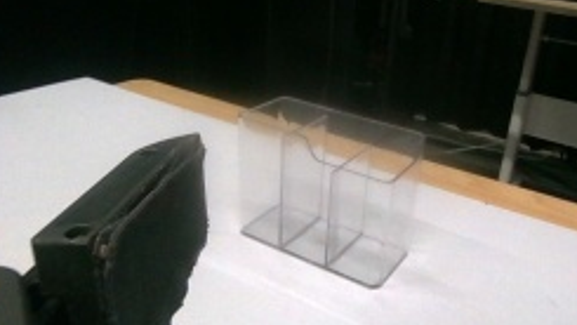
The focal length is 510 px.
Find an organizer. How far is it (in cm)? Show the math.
Position in the image: (323, 227)
Edges: (241, 167), (409, 214)
Apparent span = √((409 − 241)² + (214 − 167)²) = 174 px
Physical span ≈ 13.0 cm
Depth = focal length × physical span ÷ apparent span = 510 × 13.0 ÷ 174 = 38.1 cm
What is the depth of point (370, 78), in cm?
188.1
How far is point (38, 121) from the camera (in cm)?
57.9
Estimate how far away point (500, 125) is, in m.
2.15
